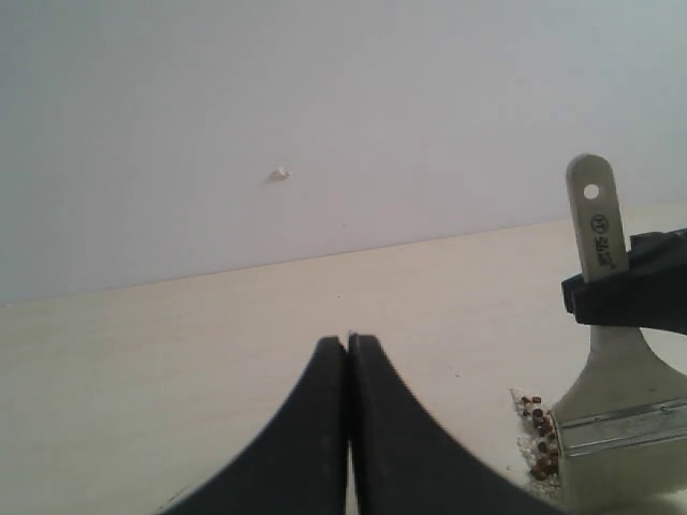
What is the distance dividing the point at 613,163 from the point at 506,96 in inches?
9.46

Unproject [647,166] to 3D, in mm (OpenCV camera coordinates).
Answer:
(495, -108, 863)

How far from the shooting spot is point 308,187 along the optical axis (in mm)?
703

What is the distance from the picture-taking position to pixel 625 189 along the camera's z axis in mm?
869

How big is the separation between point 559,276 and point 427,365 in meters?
0.264

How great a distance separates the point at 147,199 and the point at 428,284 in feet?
1.183

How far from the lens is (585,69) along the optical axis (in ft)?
2.478

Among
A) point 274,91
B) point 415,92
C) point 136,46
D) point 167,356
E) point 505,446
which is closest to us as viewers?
point 505,446

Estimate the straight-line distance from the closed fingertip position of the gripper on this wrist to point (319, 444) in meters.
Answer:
0.045

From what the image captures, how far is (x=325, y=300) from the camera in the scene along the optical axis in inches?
24.63

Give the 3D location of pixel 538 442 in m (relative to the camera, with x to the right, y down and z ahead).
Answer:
(0.150, 0.159, 0.406)

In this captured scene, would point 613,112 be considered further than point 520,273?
Yes

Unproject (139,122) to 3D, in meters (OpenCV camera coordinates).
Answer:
(-0.233, -0.127, 0.611)

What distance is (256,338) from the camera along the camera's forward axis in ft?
1.818

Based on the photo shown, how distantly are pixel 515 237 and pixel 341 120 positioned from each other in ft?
1.046

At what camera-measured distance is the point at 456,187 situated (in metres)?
0.770

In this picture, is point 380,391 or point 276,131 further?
point 276,131

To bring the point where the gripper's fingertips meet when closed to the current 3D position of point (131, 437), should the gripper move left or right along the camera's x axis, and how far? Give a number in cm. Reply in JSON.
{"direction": "left", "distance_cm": 17.0}

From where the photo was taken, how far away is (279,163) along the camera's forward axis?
67.9 cm

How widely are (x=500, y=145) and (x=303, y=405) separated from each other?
2.410 feet

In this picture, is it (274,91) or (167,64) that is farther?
(274,91)

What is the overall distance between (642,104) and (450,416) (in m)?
0.629

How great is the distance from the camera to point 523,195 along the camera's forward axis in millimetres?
812

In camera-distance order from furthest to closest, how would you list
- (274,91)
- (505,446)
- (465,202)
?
(465,202)
(274,91)
(505,446)

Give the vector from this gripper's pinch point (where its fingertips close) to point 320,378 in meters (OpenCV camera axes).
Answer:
(-0.005, -0.006, -0.025)

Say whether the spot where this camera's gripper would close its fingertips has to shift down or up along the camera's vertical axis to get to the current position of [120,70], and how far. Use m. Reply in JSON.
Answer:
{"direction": "up", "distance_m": 0.211}

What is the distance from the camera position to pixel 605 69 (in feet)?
2.509
